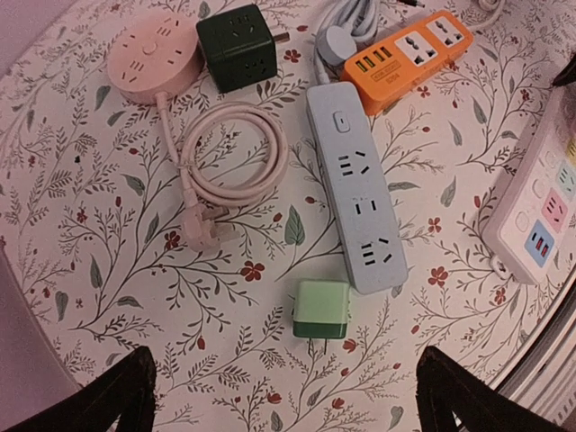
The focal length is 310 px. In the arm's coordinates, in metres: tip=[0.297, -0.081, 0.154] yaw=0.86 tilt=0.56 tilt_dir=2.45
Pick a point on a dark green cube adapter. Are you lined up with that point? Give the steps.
Dark green cube adapter: at (237, 40)
Going straight down, the gripper lands at: (288, 299)
Error right in the image: about -0.042 m
Error up in the image: about 0.205 m
Image right, in the arm's axes = (cos(yaw), sin(yaw)) = (cos(0.86), sin(0.86)) = (0.652, 0.758)
Image up, in the arm's axes = (-sin(yaw), cos(yaw)) = (-0.758, 0.652)
Move = error right * image right + error up * image up = -0.042 * (0.652, 0.758) + 0.205 * (-0.758, 0.652) = (-0.183, 0.102) m
Target = tip + move = (0.297, -0.081) + (-0.183, 0.102) = (0.114, 0.021) m
Length of the move = sqrt((-0.183)^2 + 0.102^2) = 0.210 m
Lined up (within 0.02 m)? 0.210 >= 0.02, so no
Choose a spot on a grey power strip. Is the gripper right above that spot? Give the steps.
Grey power strip: at (361, 200)
Going straight down, the gripper lands at: (288, 299)
Error right in the image: about 0.055 m
Error up in the image: about 0.079 m
Image right, in the arm's axes = (cos(yaw), sin(yaw)) = (cos(0.86), sin(0.86)) = (0.652, 0.758)
Image up, in the arm's axes = (-sin(yaw), cos(yaw)) = (-0.758, 0.652)
Move = error right * image right + error up * image up = 0.055 * (0.652, 0.758) + 0.079 * (-0.758, 0.652) = (-0.024, 0.093) m
Target = tip + move = (0.297, -0.081) + (-0.024, 0.093) = (0.273, 0.012) m
Length of the move = sqrt((-0.024)^2 + 0.093^2) = 0.096 m
Lined up (within 0.02 m)? 0.096 >= 0.02, so no
